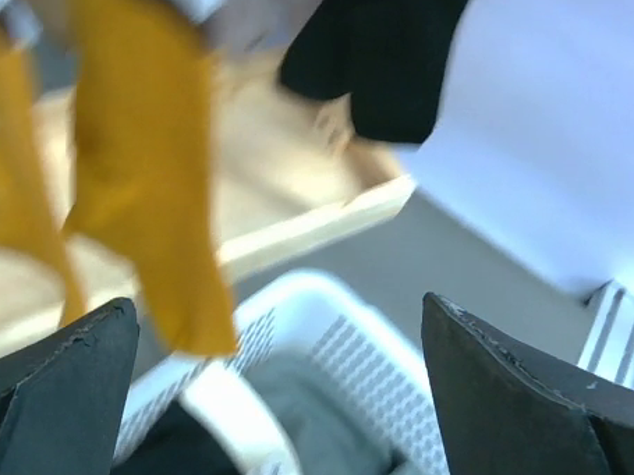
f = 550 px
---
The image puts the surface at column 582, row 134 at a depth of 570mm.
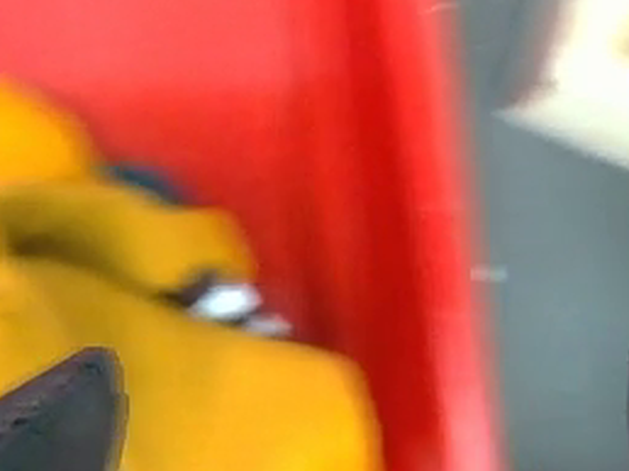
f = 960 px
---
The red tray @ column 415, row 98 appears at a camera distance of 295mm.
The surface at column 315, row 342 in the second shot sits 348mm from the camera.
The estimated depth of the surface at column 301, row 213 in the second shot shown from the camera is 354mm.
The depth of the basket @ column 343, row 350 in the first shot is 445mm.
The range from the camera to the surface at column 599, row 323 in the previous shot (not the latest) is 623mm.
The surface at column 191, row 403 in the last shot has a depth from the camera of 265mm.
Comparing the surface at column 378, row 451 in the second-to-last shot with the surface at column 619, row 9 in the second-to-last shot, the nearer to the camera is the surface at column 378, row 451 in the second-to-last shot.
